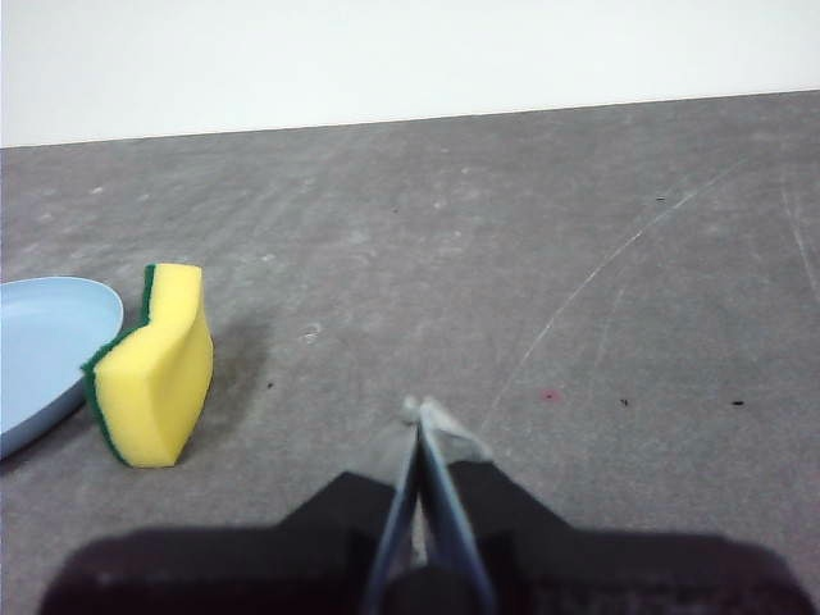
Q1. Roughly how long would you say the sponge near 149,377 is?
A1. 108 millimetres.

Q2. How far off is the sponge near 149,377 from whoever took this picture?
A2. 262 millimetres.

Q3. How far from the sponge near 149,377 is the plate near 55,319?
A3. 210 millimetres.

